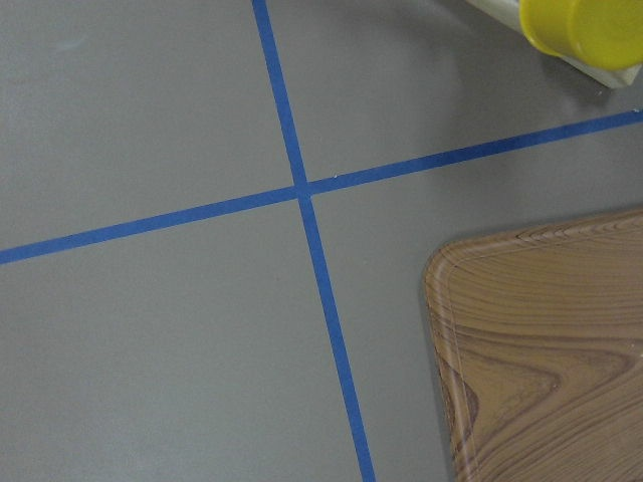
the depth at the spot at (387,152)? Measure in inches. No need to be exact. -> 14
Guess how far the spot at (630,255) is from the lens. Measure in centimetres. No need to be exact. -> 35
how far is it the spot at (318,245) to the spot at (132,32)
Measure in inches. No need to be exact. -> 8
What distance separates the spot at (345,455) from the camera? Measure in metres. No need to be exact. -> 0.36
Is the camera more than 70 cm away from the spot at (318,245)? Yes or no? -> No.
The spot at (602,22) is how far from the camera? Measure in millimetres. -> 259
